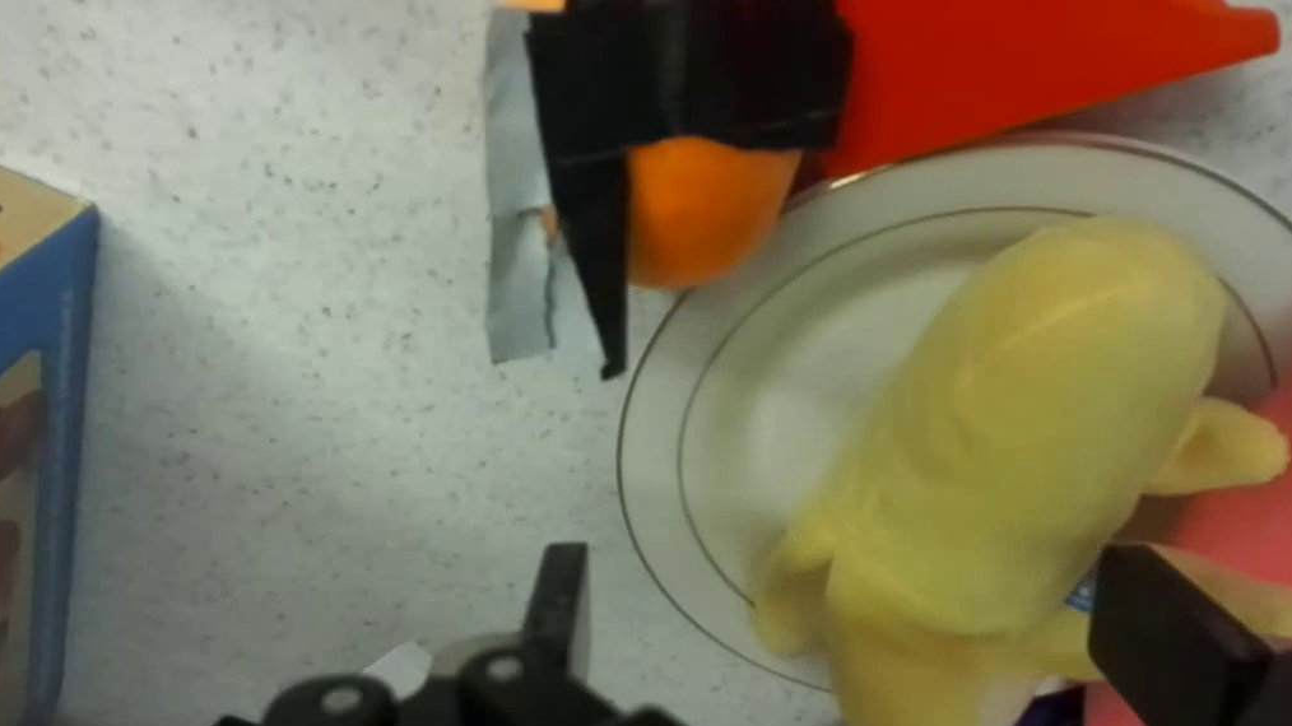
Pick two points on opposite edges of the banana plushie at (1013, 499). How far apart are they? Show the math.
Real size ~ 10.4 cm
Edges: (837, 696), (1213, 277)
Apparent size = sqrt((1213 - 837)**2 + (696 - 277)**2) = 563 px
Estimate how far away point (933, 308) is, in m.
0.19
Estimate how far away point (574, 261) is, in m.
0.14
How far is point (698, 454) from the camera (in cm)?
22.0
